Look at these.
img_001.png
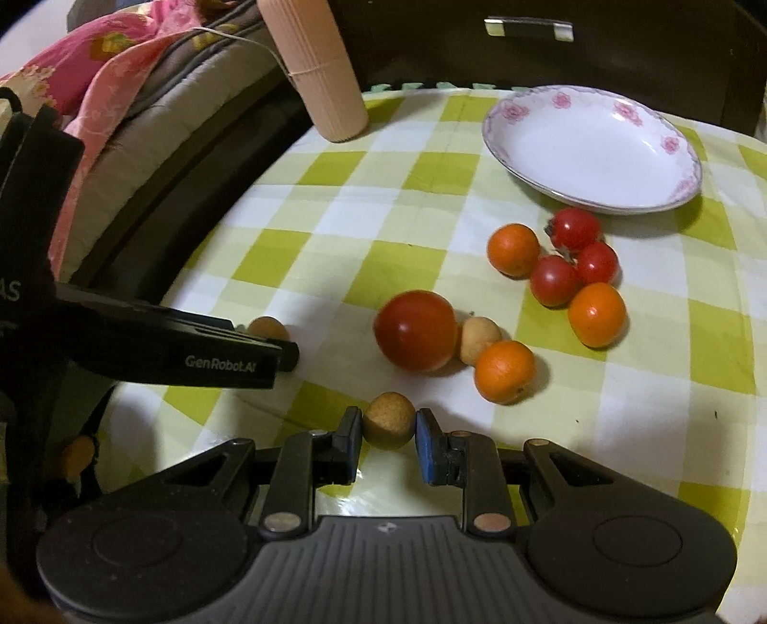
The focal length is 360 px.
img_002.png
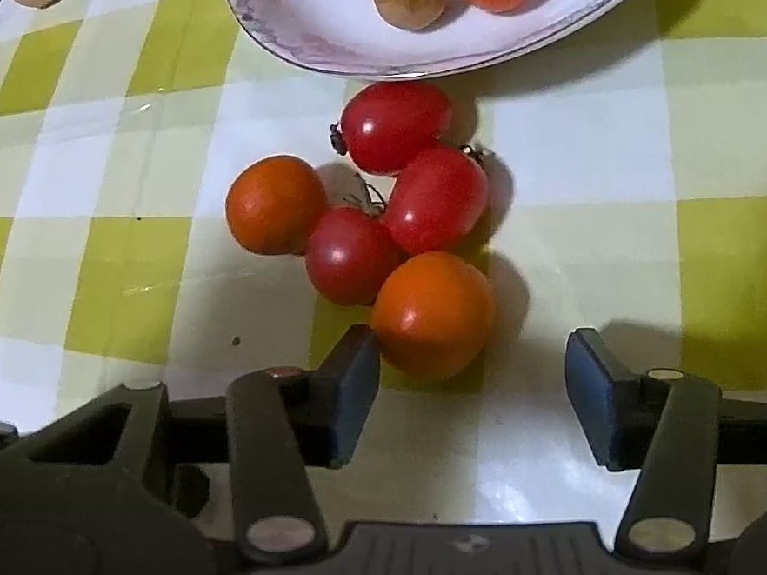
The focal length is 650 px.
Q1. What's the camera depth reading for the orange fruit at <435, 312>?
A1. 16.3 centimetres.

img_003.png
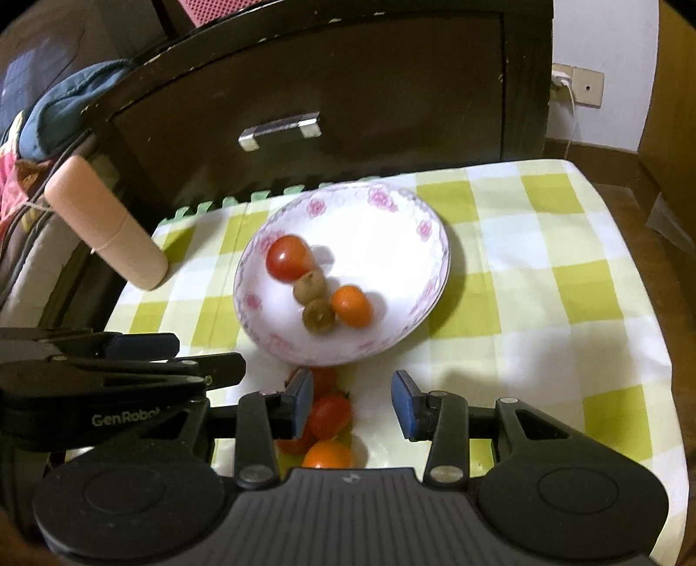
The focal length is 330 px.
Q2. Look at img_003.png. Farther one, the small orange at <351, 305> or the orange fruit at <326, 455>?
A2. The small orange.

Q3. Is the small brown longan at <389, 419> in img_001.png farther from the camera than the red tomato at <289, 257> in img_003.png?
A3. No.

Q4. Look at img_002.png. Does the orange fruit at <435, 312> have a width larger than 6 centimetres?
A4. No.

